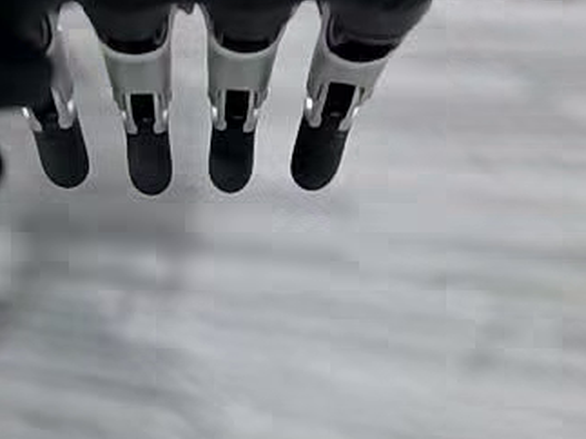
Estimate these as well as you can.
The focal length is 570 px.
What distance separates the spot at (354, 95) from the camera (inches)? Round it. about 7 inches
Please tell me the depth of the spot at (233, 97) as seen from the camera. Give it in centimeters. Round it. about 18 centimeters
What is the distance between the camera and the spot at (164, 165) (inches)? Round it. about 8 inches
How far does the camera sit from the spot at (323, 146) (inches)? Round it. about 7 inches
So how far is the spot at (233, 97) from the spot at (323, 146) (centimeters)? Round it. about 3 centimeters
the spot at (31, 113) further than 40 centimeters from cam no
